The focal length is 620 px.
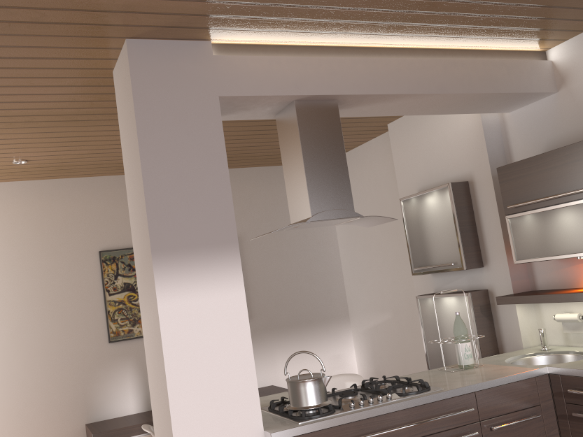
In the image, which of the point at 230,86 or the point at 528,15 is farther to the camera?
the point at 528,15

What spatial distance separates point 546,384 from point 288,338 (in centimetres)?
302

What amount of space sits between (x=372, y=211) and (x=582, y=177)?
2549mm

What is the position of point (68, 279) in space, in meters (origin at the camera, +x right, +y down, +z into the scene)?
(-1.91, 0.52, 5.24)

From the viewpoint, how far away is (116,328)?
5.33 metres

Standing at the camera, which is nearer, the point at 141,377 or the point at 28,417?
the point at 28,417

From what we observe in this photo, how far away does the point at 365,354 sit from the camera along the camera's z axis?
6.08 m

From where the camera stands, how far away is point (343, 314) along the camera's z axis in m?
6.28

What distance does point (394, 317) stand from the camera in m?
5.58

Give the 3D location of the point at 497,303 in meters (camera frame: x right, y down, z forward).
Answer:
(1.30, 0.54, 3.99)

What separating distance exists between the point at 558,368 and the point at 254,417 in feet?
5.36

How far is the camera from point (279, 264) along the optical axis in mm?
6072

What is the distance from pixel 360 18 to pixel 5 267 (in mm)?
3692

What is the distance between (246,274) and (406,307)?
5.04 ft

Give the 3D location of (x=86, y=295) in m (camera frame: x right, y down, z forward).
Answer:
(-1.77, 0.66, 5.29)

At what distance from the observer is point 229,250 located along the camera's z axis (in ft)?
9.13

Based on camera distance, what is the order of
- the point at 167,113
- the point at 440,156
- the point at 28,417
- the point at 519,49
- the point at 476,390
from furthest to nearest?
1. the point at 28,417
2. the point at 440,156
3. the point at 519,49
4. the point at 476,390
5. the point at 167,113

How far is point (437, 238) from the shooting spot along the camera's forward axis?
4450mm

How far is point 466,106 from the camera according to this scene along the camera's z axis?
3.81 m

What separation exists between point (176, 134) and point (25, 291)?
3.05 metres

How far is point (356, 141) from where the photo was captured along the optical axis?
222 inches

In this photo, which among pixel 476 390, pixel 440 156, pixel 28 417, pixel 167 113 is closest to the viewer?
pixel 167 113

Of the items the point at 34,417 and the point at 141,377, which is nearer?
the point at 34,417
